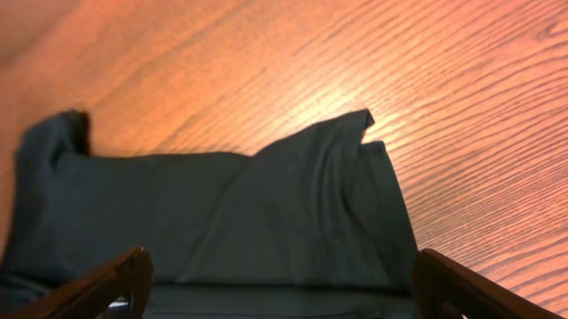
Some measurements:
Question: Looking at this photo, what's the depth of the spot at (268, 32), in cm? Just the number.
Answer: 33.6

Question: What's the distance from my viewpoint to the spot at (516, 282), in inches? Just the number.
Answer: 10.2

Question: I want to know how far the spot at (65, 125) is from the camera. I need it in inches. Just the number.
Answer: 15.1

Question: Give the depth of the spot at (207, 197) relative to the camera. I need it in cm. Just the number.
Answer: 34.5

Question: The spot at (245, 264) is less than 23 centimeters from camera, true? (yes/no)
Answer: No

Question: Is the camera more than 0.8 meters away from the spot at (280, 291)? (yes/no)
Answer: No

